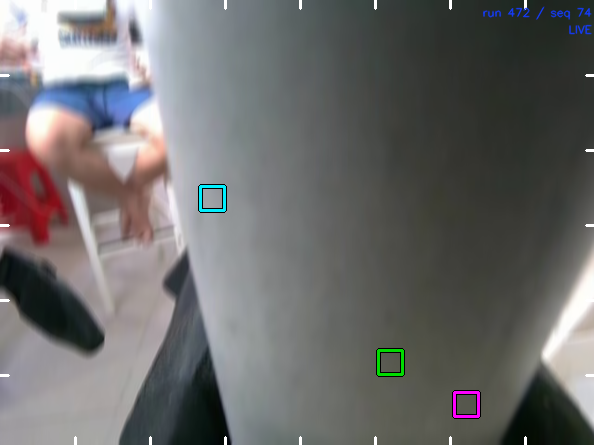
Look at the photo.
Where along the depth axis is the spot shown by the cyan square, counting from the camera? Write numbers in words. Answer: six centimetres
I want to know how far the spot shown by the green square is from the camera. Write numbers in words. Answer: six centimetres
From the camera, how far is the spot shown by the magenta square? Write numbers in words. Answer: six centimetres
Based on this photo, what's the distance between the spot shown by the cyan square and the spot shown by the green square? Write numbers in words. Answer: four centimetres
